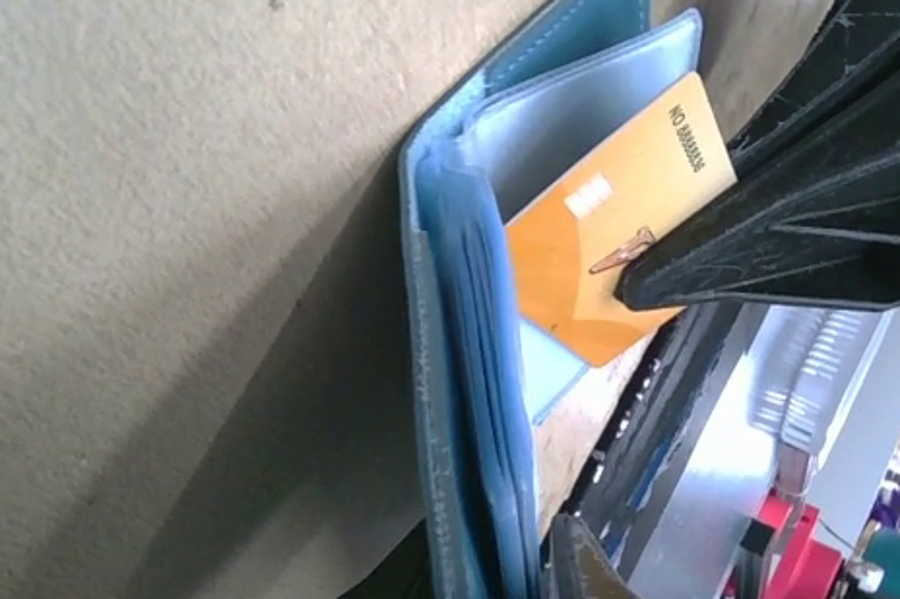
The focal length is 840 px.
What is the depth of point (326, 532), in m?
0.156
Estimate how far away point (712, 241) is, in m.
0.182
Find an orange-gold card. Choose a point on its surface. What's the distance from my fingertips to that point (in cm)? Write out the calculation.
Where the fingertips would meet: at (505, 526), depth ≈ 14.8 cm
Orange-gold card: at (654, 173), depth ≈ 16.6 cm
Ahead = object depth − fingertip depth = 16.6 − 14.8 = 1.8 cm
Right of the fingertips ≈ 2.9 cm
Down from the fingertips ≈ -6.7 cm
Straight-line distance = √(ahead² + right² + down²) = √(1.8² + 2.9² + (-6.7)²) = 7.5 cm
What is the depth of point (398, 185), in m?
0.135
